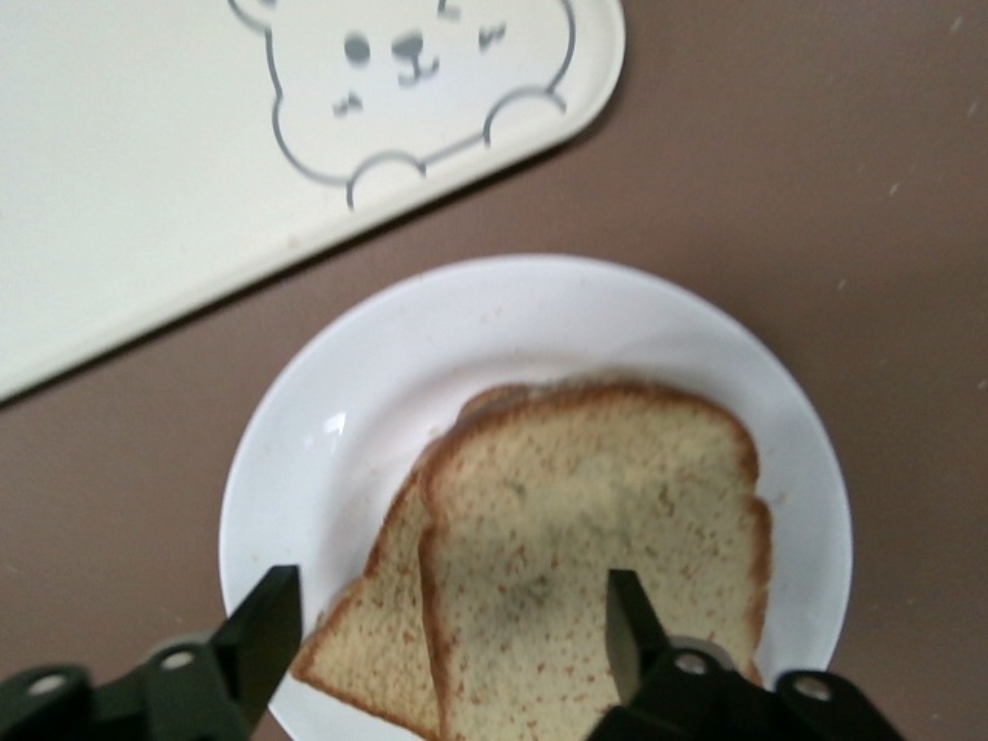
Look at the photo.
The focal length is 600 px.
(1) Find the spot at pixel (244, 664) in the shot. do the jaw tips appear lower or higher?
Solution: higher
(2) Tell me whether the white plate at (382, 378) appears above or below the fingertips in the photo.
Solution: above
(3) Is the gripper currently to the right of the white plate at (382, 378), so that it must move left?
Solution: yes
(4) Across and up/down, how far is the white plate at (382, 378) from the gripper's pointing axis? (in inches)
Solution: 1.2 in to the left and 2.0 in up
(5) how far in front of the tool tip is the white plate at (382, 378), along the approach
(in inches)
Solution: ~2.1 in
